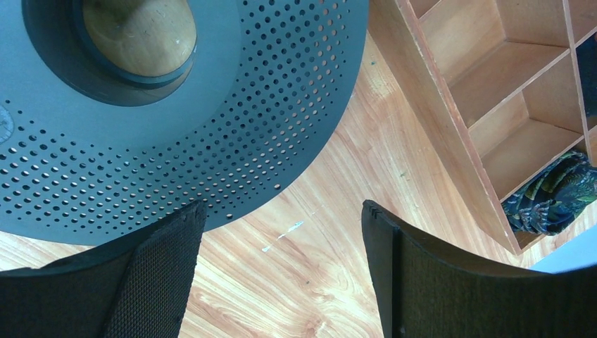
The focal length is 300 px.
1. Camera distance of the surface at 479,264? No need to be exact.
about 72 millimetres
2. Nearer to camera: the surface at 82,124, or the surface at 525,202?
the surface at 82,124
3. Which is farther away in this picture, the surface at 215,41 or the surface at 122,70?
the surface at 122,70
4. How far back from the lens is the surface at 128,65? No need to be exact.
about 171 millimetres
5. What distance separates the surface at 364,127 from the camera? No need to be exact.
about 233 millimetres
